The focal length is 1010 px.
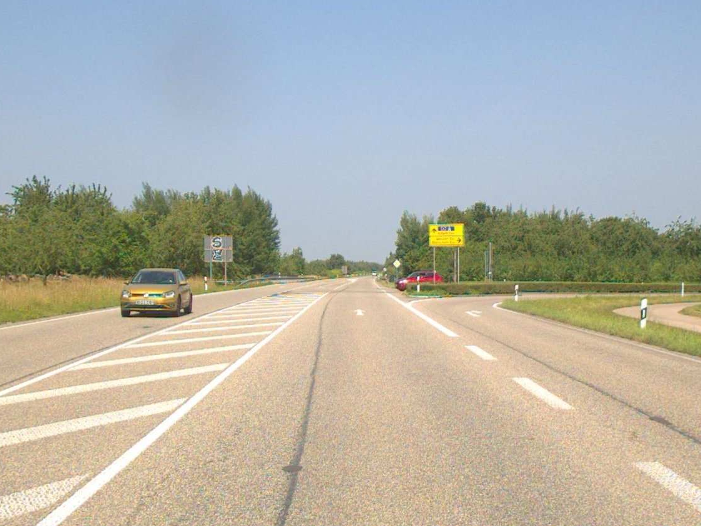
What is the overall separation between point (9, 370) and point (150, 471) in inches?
315

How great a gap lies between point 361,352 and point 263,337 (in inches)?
170

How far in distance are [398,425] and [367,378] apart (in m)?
4.02

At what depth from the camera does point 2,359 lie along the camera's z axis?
16437 millimetres

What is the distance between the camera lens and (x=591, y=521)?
20.3ft

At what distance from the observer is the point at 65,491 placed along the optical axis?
6844 mm

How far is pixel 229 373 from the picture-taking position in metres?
14.5

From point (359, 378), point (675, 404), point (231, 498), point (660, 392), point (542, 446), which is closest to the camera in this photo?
point (231, 498)

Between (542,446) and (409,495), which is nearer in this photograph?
(409,495)

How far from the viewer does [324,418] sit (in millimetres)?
10232

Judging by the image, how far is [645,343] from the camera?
21336mm

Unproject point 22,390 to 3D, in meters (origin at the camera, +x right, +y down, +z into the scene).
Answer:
(-4.02, 1.48, 12.45)

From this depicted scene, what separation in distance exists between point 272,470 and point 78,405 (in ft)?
13.6

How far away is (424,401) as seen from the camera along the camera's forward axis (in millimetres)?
11620

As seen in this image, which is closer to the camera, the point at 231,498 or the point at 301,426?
the point at 231,498

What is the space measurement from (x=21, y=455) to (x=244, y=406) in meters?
3.31

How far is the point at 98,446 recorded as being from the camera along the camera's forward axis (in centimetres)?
860

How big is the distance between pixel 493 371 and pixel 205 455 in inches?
292

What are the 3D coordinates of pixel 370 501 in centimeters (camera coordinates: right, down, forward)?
(13, 151, 670)

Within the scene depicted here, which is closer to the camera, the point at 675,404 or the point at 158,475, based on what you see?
the point at 158,475

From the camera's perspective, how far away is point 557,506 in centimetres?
649

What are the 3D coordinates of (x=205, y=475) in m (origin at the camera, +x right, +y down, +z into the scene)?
(-1.08, 1.50, 7.52)

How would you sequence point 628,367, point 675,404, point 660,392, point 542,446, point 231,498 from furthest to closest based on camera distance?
1. point 628,367
2. point 660,392
3. point 675,404
4. point 542,446
5. point 231,498
